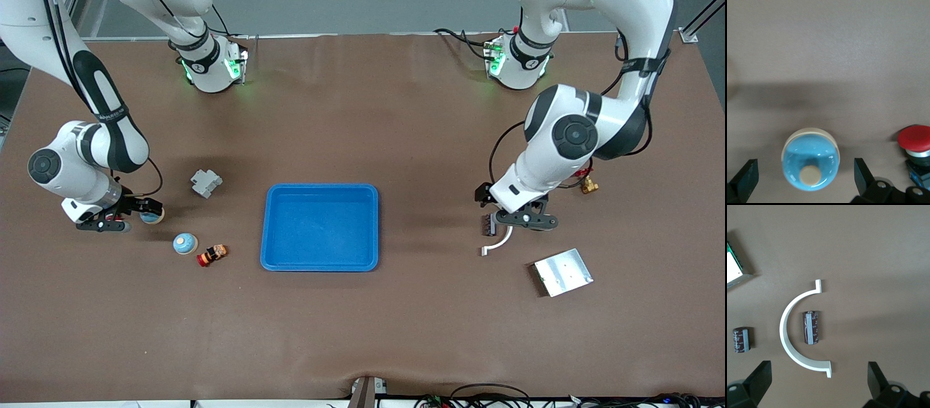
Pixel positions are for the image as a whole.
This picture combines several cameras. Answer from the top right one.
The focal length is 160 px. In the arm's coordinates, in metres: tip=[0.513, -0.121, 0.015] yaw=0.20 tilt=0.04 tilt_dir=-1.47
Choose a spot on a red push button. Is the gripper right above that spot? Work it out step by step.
Red push button: pixel (920, 145)
Going straight down, the gripper lands at: (806, 161)
Offset right in the image: about 0.111 m
Offset up in the image: about 0.017 m
Image right, in the arm's axes = (cos(yaw), sin(yaw)) = (cos(0.20), sin(0.20)) = (0.980, 0.199)
Image up, in the arm's axes = (-sin(yaw), cos(yaw)) = (-0.199, 0.980)
Move = offset right * image right + offset up * image up = 0.111 * (0.980, 0.199) + 0.017 * (-0.199, 0.980) = (0.105, 0.039) m
Target = tip + move = (0.513, -0.121) + (0.105, 0.039) = (0.618, -0.082) m
Distance to move = sqrt(0.105^2 + 0.039^2) = 0.112 m
Lined up (within 0.02 m)? 0.112 >= 0.02, so no
